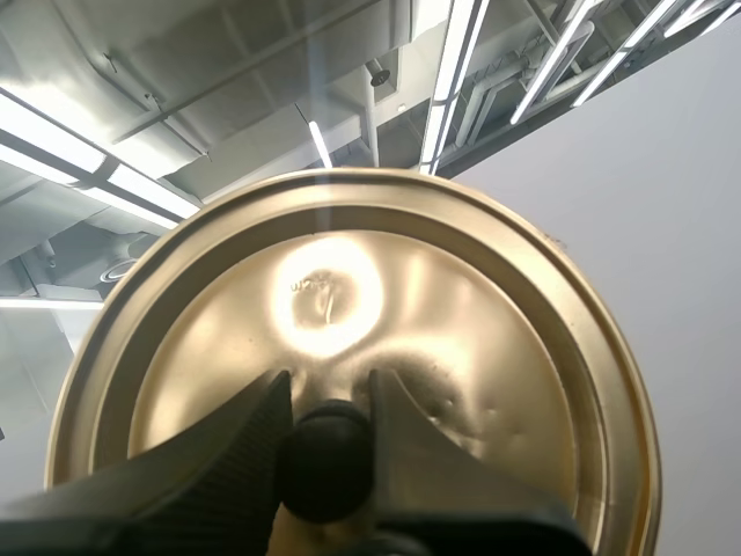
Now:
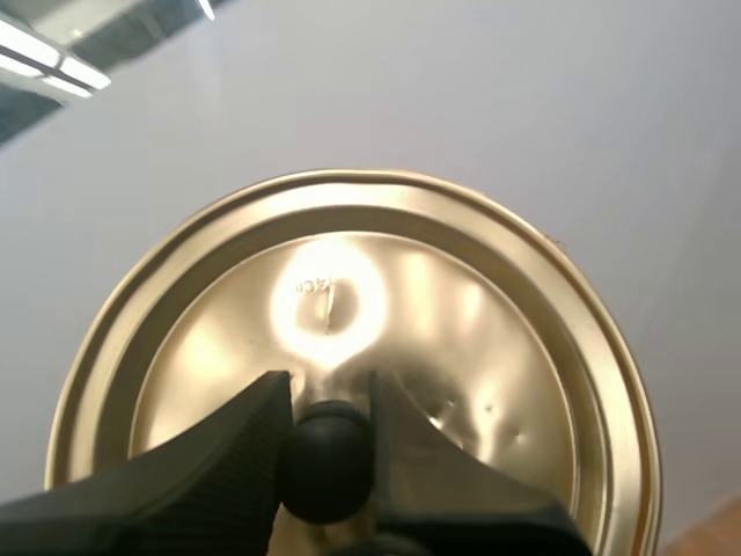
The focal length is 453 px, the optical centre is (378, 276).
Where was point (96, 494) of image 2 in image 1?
on the gripper
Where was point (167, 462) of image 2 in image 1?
on the gripper
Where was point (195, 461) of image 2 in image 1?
on the gripper
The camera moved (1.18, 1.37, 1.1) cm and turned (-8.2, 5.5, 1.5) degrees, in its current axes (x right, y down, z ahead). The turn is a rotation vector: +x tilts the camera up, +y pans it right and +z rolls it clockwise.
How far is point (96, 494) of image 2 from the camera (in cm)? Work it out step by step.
Match in image 1: it moves with the camera, so can't triangulate
Estimated depth: about 6.3 cm
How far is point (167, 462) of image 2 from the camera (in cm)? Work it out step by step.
Match in image 1: it moves with the camera, so can't triangulate
Estimated depth: about 7.5 cm
